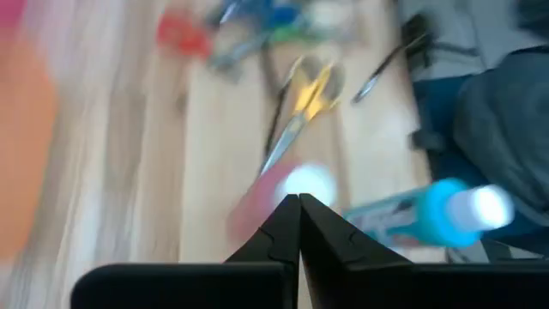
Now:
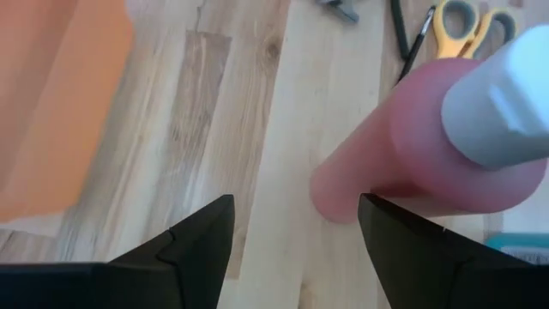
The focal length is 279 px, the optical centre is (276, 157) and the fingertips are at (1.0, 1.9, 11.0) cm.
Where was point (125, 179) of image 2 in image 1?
[70, 220]
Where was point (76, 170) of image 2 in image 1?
[22, 218]
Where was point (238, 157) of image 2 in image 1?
[165, 193]
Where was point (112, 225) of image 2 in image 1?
[64, 260]
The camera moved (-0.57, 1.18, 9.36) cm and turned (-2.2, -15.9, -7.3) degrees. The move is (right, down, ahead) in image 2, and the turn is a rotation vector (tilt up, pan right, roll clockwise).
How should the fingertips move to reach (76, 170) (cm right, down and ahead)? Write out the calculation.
In image 1: (22, 218)
Lens distortion: small
With the camera's turn undone = (22, 218) rotated by (2.2, 15.9, 7.3) degrees = (134, 175)
Shift in x = 134 - 76 = 58 px
Pixels from centre = 134 - 276 = -142 px
Depth = (focal length × move right - pixels from centre × move ahead) / shift = (279 × (-0.57) - (-142) × 9.36) / 58 = (-159.03 - (-1329.12)) / 58 = 1170.09 / 58 = 20.2 cm
Right of the camera = (x - centre x) × depth / focal length = (76 - 276) × 20.2 / 279 = -14.5 cm
Down from the camera = (y - centre y) × depth / focal length = (170 - 157) × 20.2 / 279 = 0.9 cm
From the fingertips = (right, down, depth) - fingertips = (-14.5, 0.9, 20.2) - (1.0, 1.9, 11.0) = (-15.5, -1.0, 9.2) cm
Between the fingers? no
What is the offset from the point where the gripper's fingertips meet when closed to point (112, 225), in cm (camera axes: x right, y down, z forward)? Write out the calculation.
In image 1: (64, 260)
Lens distortion: small
With the camera's turn undone = (64, 260) rotated by (2.2, 15.9, 7.3) degrees = (160, 215)
Shift in x = 160 - 112 = 48 px
Pixels from centre = 160 - 276 = -116 px
Depth = (focal length × move right - pixels from centre × move ahead) / shift = (279 × (-0.57) - (-116) × 9.36) / 48 = (-159.03 - (-1085.76)) / 48 = 926.73 / 48 = 19.3 cm
Right of the camera = (x - centre x) × depth / focal length = (112 - 276) × 19.3 / 279 = -11.3 cm
Down from the camera = (y - centre y) × depth / focal length = (225 - 157) × 19.3 / 279 = 4.7 cm
From the fingertips = (right, down, depth) - fingertips = (-11.3, 4.7, 19.3) - (1.0, 1.9, 11.0) = (-12.3, 2.8, 8.3) cm
Between the fingers? no
